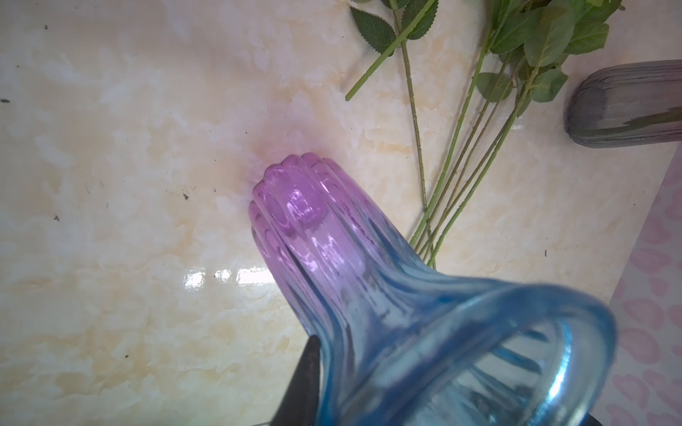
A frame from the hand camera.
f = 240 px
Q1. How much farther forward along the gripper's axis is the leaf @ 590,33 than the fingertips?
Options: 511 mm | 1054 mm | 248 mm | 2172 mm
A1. 248 mm

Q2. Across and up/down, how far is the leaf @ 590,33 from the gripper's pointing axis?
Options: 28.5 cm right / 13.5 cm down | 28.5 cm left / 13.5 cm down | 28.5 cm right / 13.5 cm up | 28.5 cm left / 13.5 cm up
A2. 28.5 cm right / 13.5 cm up

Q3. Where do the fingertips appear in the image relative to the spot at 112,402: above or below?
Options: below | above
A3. above

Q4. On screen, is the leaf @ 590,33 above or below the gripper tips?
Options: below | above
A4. above

